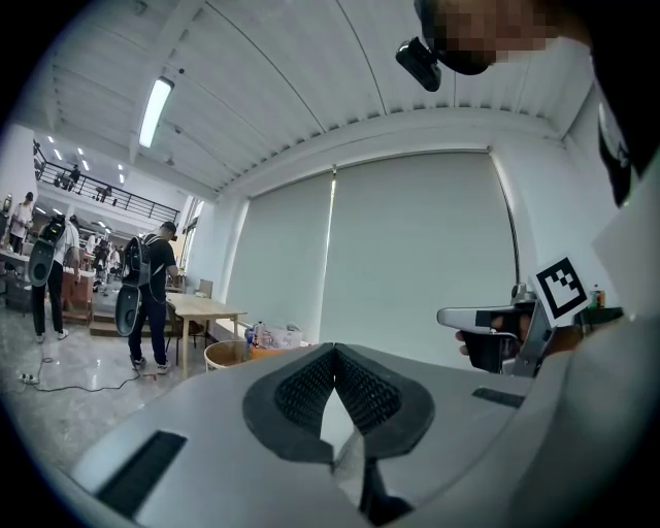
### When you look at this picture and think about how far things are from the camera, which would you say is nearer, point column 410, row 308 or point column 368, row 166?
Point column 410, row 308

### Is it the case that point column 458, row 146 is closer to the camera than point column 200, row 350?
Yes

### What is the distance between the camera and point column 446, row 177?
Around 112 cm

